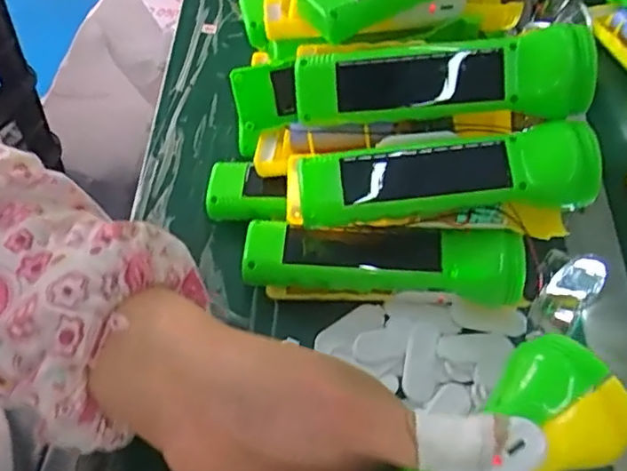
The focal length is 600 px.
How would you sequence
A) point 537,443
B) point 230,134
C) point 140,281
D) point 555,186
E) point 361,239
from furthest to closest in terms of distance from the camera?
point 230,134
point 361,239
point 555,186
point 140,281
point 537,443

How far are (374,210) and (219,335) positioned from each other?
0.128 meters

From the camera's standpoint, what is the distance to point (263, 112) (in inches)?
15.40

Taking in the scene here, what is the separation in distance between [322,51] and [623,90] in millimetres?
308

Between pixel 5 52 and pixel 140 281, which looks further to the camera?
pixel 5 52

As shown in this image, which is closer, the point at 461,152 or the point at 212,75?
the point at 461,152

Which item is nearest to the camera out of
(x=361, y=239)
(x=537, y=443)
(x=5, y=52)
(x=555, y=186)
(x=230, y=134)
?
(x=537, y=443)

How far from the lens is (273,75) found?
0.387m

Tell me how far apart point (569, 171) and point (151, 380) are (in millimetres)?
240

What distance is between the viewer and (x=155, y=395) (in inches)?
8.86

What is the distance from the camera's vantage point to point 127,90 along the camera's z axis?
37.79 inches

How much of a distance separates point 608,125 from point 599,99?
0.081ft

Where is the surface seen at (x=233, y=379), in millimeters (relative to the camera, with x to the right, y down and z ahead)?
(-29, 52, 218)

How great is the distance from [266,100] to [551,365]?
239 millimetres

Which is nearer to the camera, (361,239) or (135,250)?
(135,250)

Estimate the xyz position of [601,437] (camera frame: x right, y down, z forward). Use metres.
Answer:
(0.110, 0.077, 0.230)

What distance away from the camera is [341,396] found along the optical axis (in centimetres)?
21.1

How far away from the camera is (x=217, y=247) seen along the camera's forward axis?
402 mm

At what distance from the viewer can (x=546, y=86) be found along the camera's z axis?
0.329 m

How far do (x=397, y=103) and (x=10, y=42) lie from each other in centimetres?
53.2

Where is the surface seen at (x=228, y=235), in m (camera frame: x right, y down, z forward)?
(-0.056, 0.000, 0.397)

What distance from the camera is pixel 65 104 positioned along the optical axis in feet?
3.425

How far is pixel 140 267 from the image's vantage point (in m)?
0.253
